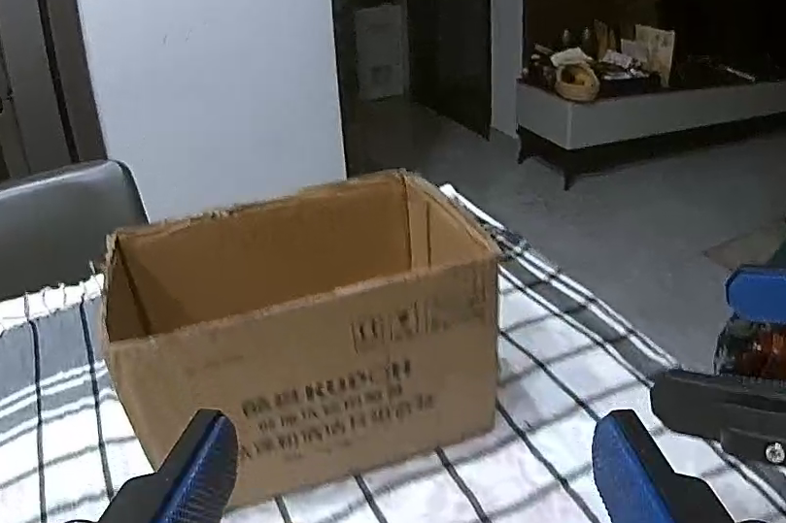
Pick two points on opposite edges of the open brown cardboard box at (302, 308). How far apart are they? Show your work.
Actual size ≈ 20.7 cm
Edge pixels: (278, 198), (340, 482)
Size in the image = √((340 − 278)² + (482 − 198)²) = 291 px
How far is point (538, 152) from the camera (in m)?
2.687
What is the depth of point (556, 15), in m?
2.460
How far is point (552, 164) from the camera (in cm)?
268.4
